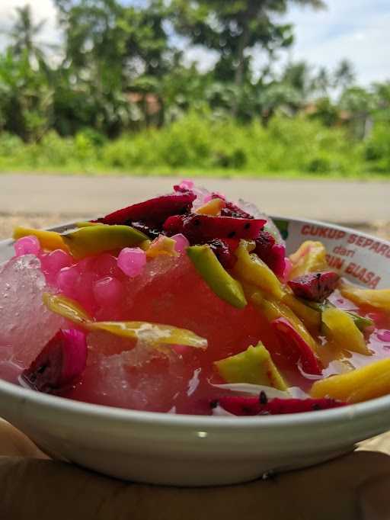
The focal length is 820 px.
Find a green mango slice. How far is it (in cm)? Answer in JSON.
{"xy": [101, 239], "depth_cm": 29.9}
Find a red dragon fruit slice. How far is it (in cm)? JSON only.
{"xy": [273, 406], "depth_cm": 25.3}
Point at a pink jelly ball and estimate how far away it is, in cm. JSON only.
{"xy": [132, 261], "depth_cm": 28.5}
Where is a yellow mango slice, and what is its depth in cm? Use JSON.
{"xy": [123, 328], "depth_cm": 26.7}
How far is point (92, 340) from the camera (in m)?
0.272
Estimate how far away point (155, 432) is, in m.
0.226
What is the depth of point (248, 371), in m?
0.269
